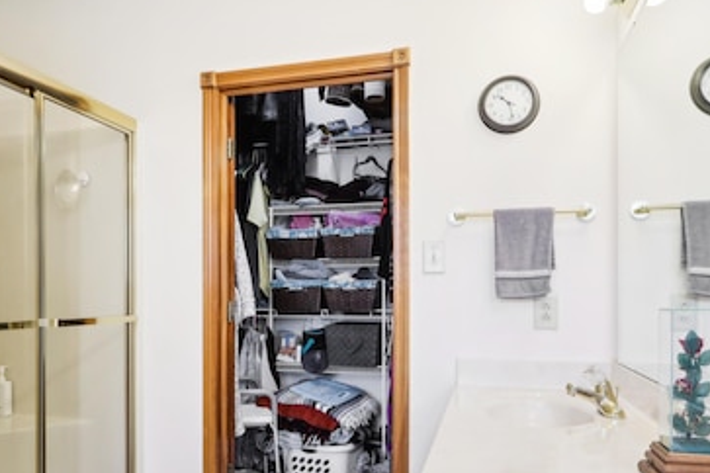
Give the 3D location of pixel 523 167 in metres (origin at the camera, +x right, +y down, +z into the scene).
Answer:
(0.59, -0.23, 1.98)

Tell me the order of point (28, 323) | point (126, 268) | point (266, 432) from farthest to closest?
point (266, 432), point (126, 268), point (28, 323)

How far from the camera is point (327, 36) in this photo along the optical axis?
86.6 inches

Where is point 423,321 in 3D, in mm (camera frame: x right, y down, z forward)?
(251, 325, 2002)

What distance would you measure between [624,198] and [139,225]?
6.05 ft

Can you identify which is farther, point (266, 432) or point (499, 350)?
point (266, 432)

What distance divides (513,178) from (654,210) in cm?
52

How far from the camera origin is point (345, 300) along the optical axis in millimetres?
2963

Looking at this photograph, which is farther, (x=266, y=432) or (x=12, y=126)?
(x=266, y=432)

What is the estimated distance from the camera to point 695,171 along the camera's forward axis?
1326 mm

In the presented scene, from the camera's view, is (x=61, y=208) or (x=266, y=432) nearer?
(x=61, y=208)

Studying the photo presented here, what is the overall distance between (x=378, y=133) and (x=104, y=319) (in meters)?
1.77

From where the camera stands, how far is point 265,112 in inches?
118

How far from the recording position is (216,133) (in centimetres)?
225

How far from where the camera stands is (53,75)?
245 cm

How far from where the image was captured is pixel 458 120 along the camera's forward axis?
205cm

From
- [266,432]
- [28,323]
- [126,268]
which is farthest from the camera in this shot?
[266,432]

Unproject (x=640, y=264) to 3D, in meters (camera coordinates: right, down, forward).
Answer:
(0.84, 0.09, 1.65)

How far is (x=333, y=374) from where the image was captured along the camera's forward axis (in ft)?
10.5

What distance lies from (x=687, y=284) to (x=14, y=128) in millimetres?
2123

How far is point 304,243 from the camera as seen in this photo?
299 cm

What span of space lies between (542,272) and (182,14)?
1786mm

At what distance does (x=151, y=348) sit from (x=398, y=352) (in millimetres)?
1056
